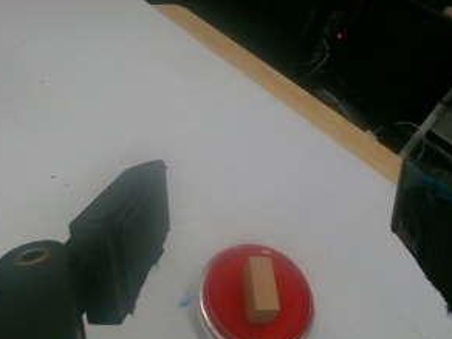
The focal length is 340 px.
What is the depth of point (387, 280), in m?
0.28
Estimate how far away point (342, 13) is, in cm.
181.3
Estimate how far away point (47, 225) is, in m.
0.23
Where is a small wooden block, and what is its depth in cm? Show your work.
Location: (260, 290)
Edges: (257, 255), (264, 324)
Size in pixels = sqrt((264 - 257)**2 + (324 - 255)**2) = 69 px
True size ~ 4.2 cm
Depth = focal length * true size / size in pixels = 340 * 4.2 / 69 = 20.7 cm
